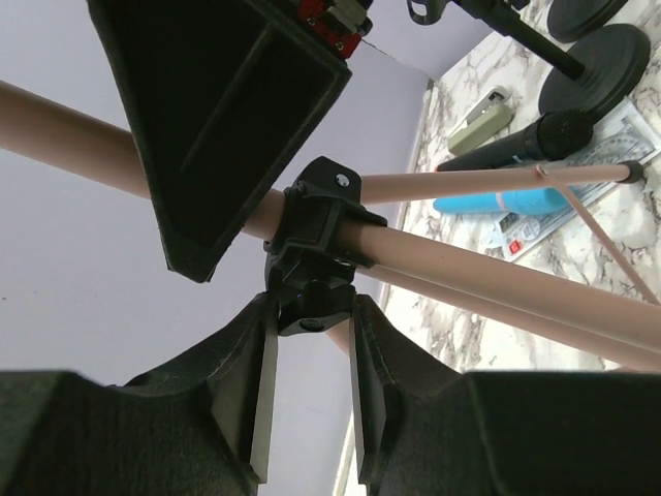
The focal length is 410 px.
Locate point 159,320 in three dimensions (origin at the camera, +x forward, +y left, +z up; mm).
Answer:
(544, 236, -92)

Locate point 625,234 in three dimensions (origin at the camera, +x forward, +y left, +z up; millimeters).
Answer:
(334, -243, 16)

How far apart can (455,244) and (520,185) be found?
1.048 ft

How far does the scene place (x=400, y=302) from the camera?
2.056ft

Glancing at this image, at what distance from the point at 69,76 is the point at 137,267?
0.276 meters

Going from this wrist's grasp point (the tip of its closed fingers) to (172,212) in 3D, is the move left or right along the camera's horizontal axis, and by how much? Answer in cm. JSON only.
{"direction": "left", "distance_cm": 4.2}

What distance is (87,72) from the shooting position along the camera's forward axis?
1.818 ft

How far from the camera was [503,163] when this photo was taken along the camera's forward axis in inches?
18.39

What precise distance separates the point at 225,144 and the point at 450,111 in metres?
0.652

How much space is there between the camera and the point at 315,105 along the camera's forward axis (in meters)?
0.111

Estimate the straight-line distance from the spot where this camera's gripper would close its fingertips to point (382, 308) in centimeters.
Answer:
53.2

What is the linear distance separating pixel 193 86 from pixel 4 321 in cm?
51.9

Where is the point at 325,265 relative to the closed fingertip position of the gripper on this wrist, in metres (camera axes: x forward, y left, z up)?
(-0.016, -0.004, 0.015)

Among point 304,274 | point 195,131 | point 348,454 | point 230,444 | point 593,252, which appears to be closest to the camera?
point 230,444

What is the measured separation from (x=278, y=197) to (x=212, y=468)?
94 mm

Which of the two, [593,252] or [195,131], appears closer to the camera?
[195,131]

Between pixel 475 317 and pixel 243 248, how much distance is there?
340 mm

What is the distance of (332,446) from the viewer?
2.068 ft

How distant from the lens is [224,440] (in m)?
0.063

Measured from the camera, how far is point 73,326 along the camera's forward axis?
500 mm

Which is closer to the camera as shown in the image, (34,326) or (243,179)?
(243,179)

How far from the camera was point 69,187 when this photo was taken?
0.517 m

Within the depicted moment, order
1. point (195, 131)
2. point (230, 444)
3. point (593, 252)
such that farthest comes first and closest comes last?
point (593, 252) → point (195, 131) → point (230, 444)

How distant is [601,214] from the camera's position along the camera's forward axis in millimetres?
360

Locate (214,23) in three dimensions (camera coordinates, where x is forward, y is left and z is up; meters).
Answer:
(0.101, 0.030, 0.058)

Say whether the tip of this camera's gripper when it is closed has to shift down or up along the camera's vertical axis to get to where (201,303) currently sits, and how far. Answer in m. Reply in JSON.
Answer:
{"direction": "down", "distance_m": 0.052}
